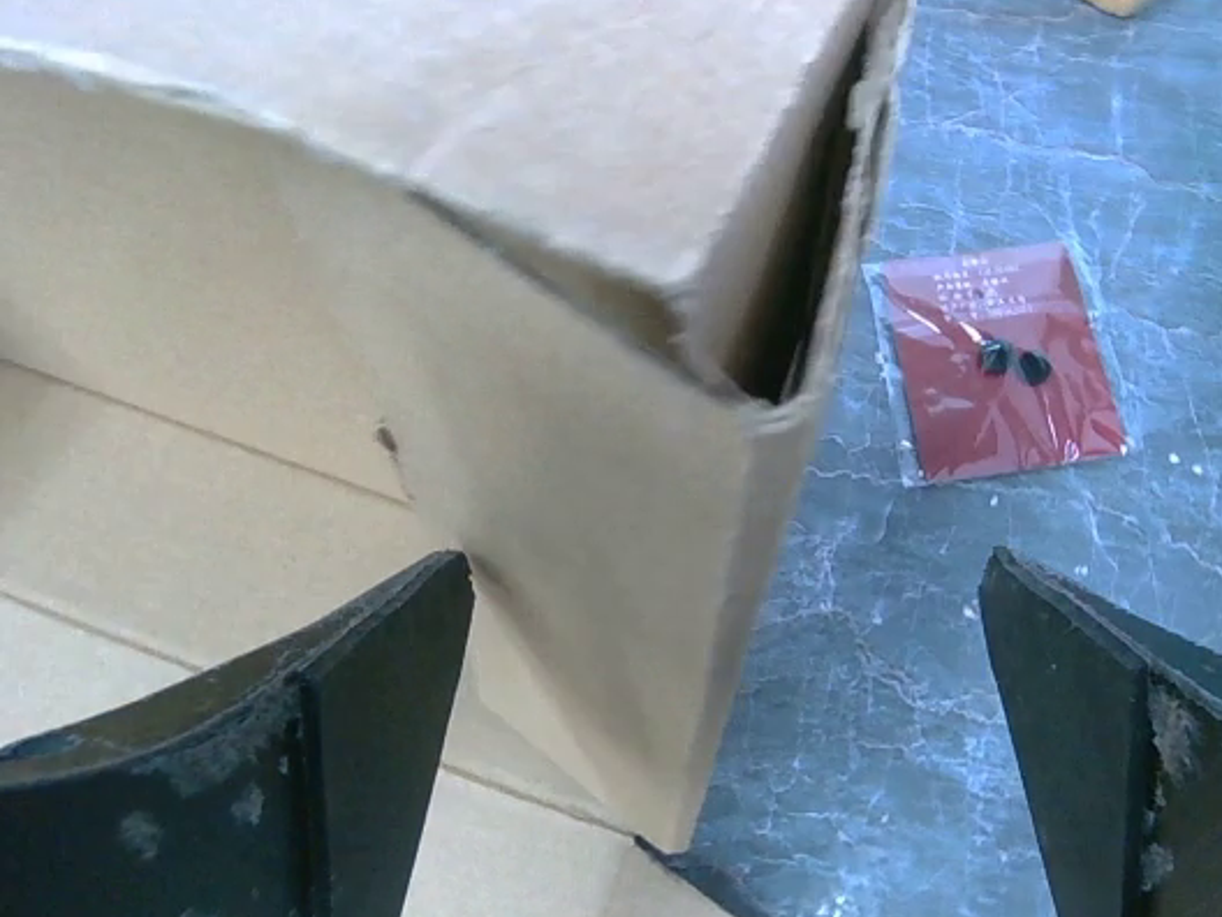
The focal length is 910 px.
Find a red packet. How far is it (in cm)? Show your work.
Position in the image: (1005, 390)
Opposite edges: (976, 255), (1022, 468)
Size in pixels = √((1022 - 976)² + (468 - 255)²) = 218 px
Actual size ≈ 6.7 cm
Distance = focal length · actual size / size in pixels = 910 · 6.7 / 218 = 28.0 cm
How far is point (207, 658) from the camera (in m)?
0.234
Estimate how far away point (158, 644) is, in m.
0.236
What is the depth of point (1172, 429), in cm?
26.4
